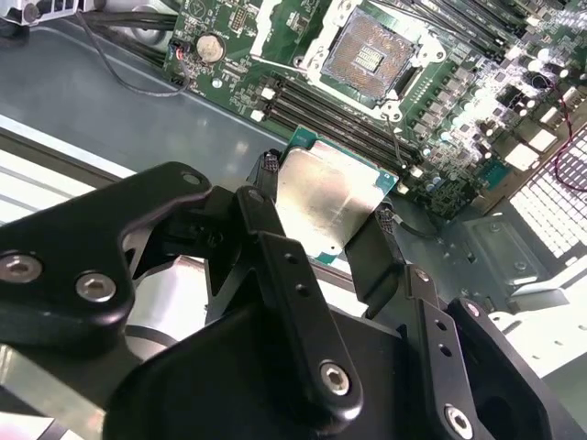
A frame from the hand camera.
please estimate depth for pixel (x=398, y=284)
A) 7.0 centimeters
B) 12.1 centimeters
B) 12.1 centimeters
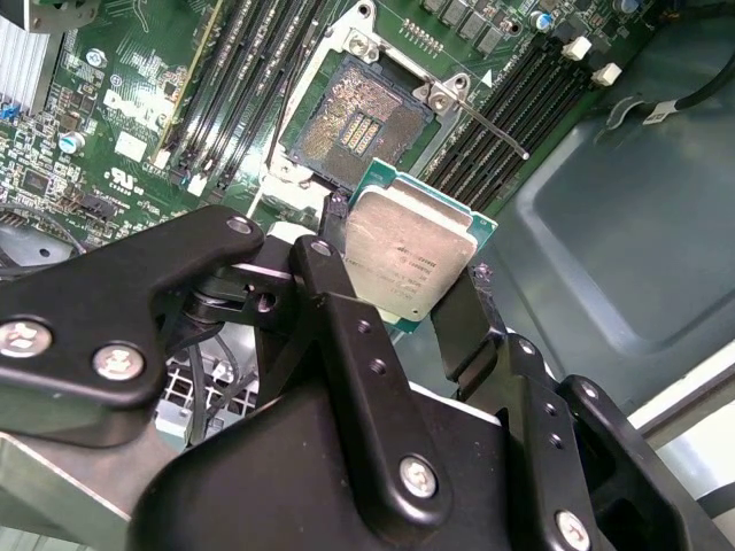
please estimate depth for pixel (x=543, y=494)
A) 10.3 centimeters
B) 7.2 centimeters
B) 7.2 centimeters
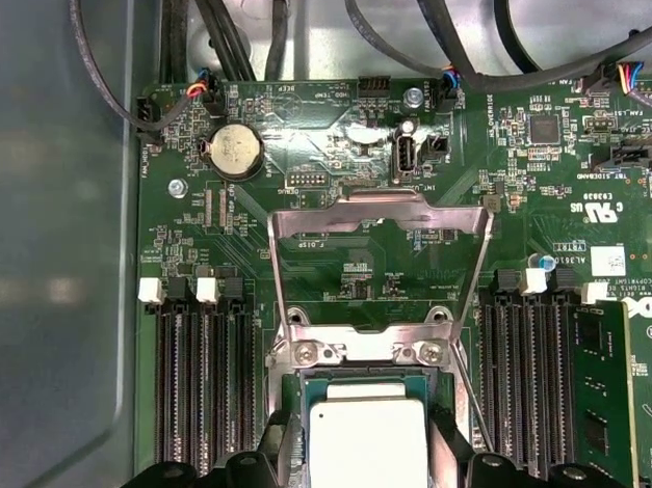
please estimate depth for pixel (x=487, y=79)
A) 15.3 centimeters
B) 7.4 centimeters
A) 15.3 centimeters
